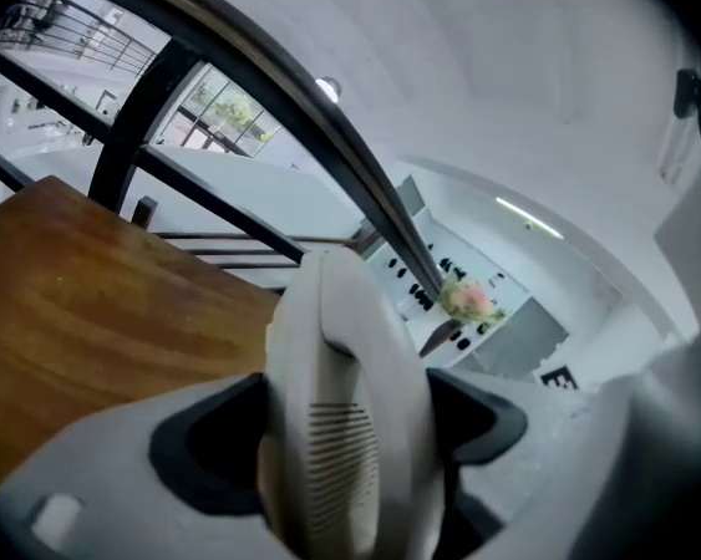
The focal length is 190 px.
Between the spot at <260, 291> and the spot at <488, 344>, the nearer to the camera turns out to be the spot at <260, 291>.
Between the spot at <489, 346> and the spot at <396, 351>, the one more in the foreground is the spot at <396, 351>.
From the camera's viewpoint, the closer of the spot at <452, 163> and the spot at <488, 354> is the spot at <452, 163>.
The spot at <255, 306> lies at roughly 0.34 m from the camera.
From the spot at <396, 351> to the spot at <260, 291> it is 0.39 m.
